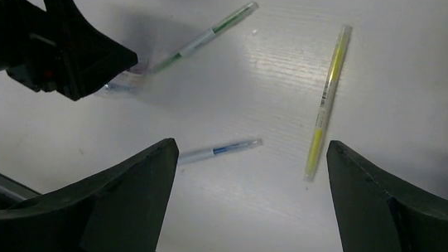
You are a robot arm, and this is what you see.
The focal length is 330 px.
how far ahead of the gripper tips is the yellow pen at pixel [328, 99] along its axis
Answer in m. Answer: Approximately 0.122 m.
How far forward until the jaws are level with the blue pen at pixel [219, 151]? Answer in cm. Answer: Estimated 10.8 cm.
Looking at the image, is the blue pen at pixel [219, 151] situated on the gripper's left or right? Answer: My answer: left.
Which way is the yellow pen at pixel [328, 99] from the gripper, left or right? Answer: Right, I think.
